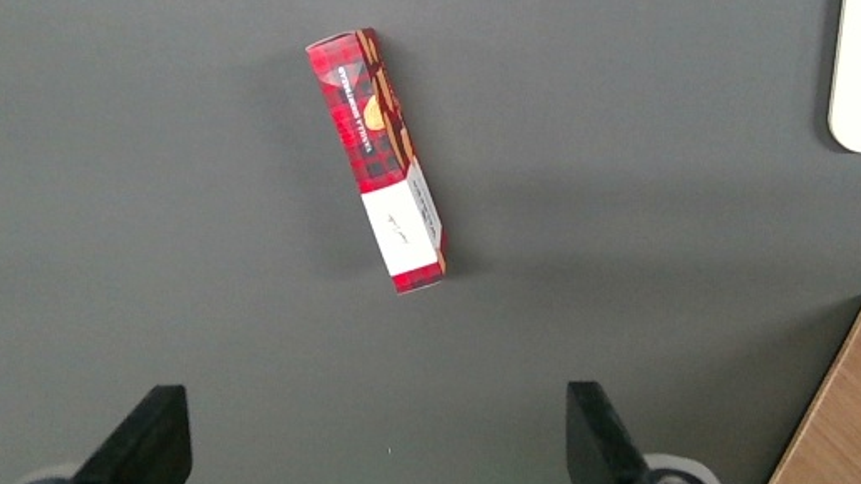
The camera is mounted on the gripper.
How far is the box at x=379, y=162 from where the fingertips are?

35.1 centimeters

